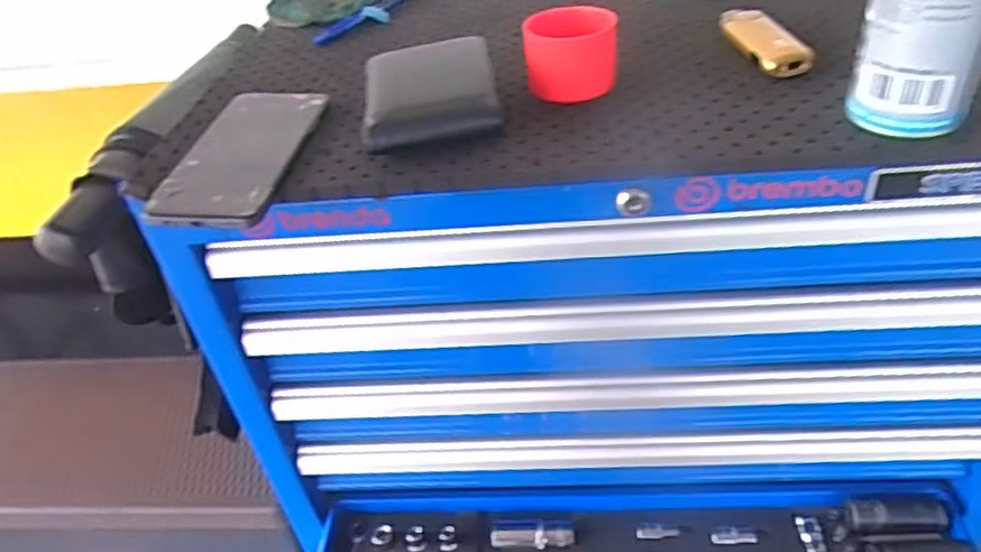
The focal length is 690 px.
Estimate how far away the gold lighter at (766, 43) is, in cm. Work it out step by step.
Edges: (724, 11), (804, 73)
Actual size across the view ~ 7.7 cm
Size in the image = sqrt((804 - 724)**2 + (73 - 11)**2) = 101 px
Depth = focal length * actual size / size in the image = 690 * 7.7 / 101 = 52.6 cm
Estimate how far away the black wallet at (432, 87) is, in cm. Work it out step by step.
Edges: (364, 110), (497, 84)
Actual size across the view ~ 9.4 cm
Size in the image = sqrt((497 - 364)**2 + (110 - 84)**2) = 136 px
Depth = focal length * actual size / size in the image = 690 * 9.4 / 136 = 47.7 cm
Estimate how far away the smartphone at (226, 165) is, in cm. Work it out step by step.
Edges: (147, 216), (328, 97)
Actual size across the view ~ 14.9 cm
Size in the image = sqrt((328 - 147)**2 + (216 - 97)**2) = 217 px
Depth = focal length * actual size / size in the image = 690 * 14.9 / 217 = 47.4 cm
